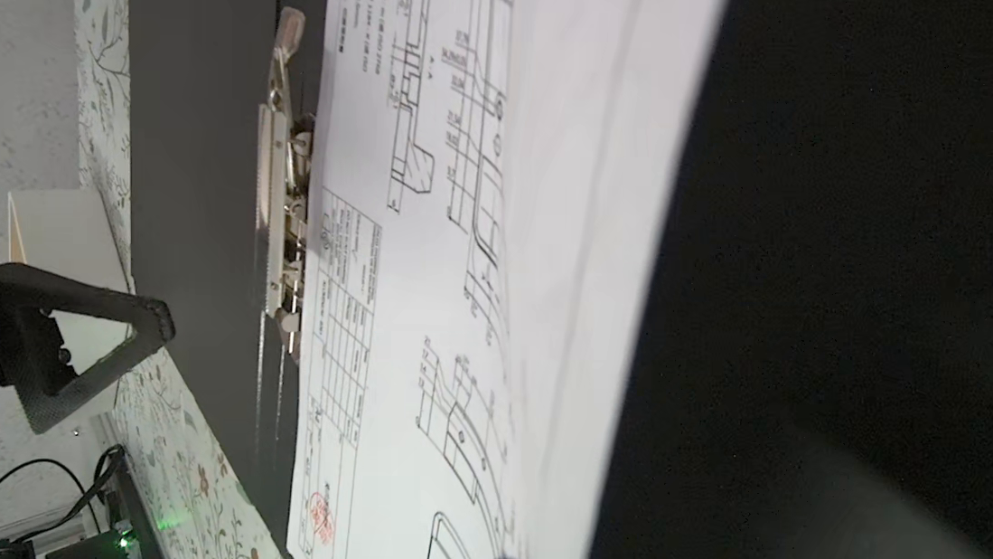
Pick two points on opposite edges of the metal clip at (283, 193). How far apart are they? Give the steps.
Physical size: about 12.0 cm
Edges: (280, 332), (289, 7)
Size in the image = sqrt((289 - 280)^2 + (332 - 7)^2) = 325 px
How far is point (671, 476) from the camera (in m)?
0.129
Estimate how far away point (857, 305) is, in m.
0.100
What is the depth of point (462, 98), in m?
0.159
